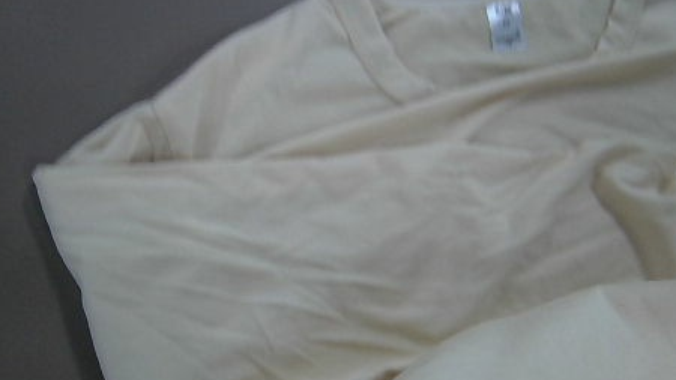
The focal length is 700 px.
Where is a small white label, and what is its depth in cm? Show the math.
Pixel: (503, 14)
Opposite edges: (502, 2), (508, 50)
Apparent span = sqrt((508 - 502)^2 + (50 - 2)^2) = 48 px
Real span: about 2.7 cm
Depth = focal length * real span / apparent span = 700 * 2.7 / 48 = 39.4 cm
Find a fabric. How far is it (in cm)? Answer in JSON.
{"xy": [364, 188], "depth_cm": 36.1}
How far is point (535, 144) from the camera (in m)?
0.380
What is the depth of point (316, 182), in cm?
35.7
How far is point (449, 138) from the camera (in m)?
0.373
